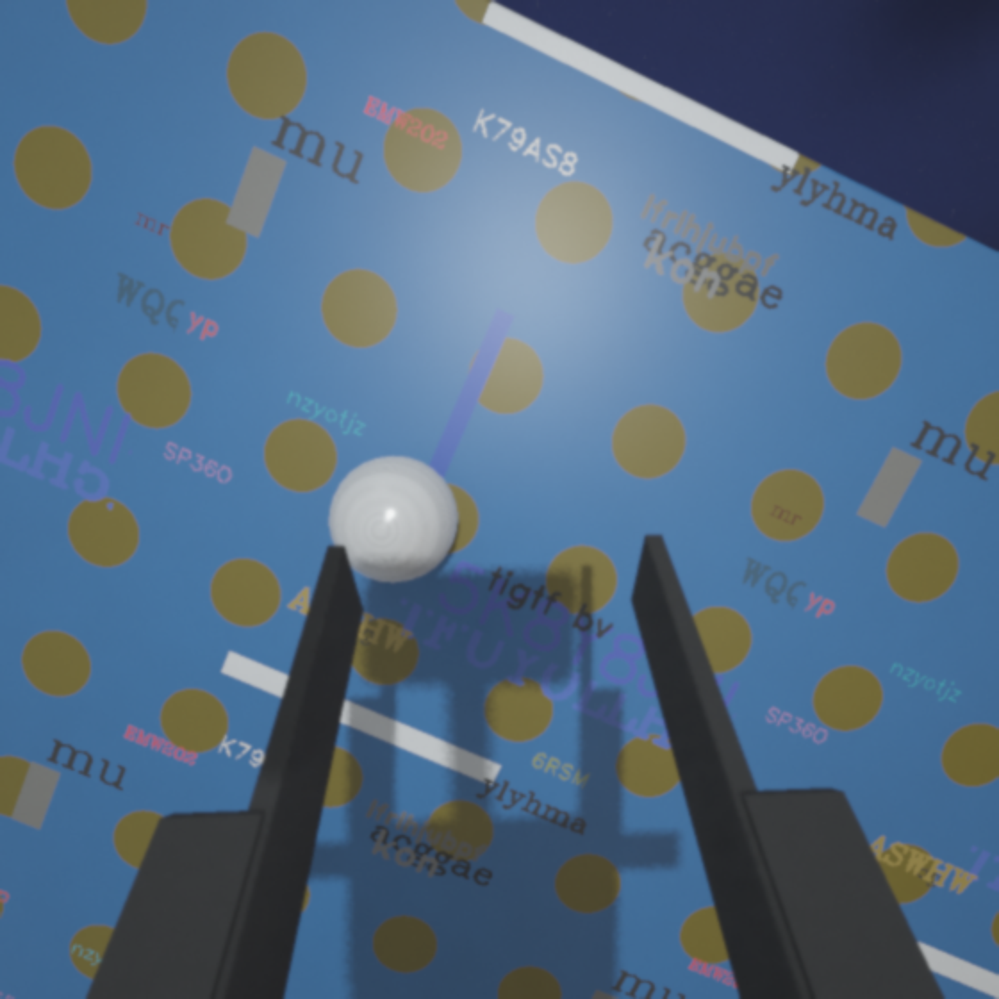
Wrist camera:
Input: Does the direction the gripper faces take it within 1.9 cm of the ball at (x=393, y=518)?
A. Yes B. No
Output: B. No
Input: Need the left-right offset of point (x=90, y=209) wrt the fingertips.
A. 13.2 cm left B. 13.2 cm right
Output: A. 13.2 cm left
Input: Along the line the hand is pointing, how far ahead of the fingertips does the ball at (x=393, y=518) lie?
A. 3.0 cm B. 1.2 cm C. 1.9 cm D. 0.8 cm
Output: A. 3.0 cm
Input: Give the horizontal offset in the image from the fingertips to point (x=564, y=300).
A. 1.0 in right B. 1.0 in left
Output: A. 1.0 in right
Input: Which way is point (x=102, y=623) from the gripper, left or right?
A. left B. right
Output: A. left
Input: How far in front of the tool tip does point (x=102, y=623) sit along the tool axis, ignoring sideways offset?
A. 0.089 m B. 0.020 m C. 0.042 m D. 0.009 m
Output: C. 0.042 m
